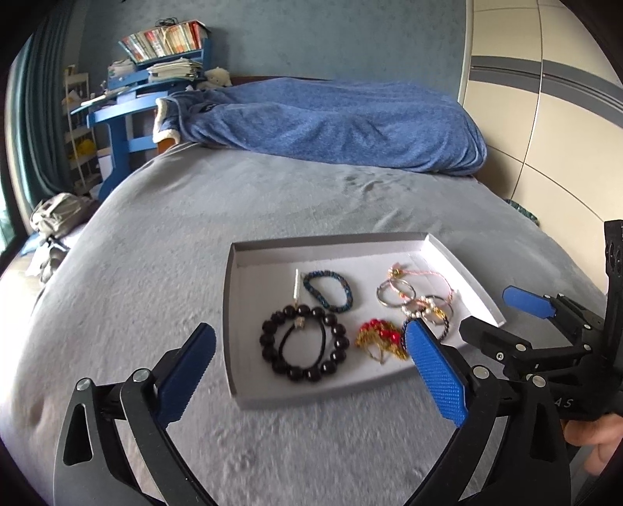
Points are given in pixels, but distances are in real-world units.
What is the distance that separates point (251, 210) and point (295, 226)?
0.093m

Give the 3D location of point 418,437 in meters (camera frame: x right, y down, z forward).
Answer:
(0.089, 0.150, 0.143)

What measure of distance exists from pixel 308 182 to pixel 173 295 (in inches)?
16.37

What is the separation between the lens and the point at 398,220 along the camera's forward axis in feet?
1.487

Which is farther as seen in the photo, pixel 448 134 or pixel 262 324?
pixel 448 134

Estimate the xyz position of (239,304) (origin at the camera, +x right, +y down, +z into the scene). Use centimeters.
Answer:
(-7.8, 5.1, 24.7)

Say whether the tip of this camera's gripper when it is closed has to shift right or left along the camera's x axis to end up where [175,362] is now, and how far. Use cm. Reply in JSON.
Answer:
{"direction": "left", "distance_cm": 5.2}

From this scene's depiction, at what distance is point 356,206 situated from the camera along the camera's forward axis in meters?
0.476

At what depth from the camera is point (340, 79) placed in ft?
4.234

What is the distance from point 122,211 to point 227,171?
0.308 metres

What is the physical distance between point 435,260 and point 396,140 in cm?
68.2

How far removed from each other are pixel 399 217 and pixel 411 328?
0.396m

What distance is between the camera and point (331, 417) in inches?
6.33

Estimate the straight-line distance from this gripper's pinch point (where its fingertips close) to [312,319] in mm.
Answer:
113

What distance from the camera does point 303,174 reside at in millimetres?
616

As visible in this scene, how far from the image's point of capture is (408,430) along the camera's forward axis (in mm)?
149

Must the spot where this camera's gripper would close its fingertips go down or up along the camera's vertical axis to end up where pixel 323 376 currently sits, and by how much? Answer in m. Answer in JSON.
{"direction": "down", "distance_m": 0.068}

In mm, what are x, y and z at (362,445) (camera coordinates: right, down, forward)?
(40, 146, 141)

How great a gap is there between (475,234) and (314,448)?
1.712ft

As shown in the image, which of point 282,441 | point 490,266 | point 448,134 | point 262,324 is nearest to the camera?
point 282,441

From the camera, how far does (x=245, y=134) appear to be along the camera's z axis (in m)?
0.770

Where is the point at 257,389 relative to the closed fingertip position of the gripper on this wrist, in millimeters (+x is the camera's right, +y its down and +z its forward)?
(-44, 74, 43)

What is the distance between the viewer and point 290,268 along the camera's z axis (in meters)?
0.301

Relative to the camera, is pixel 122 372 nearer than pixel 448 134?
Yes

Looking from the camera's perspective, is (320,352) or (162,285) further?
(162,285)

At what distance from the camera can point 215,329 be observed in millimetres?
219

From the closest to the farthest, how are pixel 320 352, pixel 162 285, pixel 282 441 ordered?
1. pixel 282 441
2. pixel 320 352
3. pixel 162 285
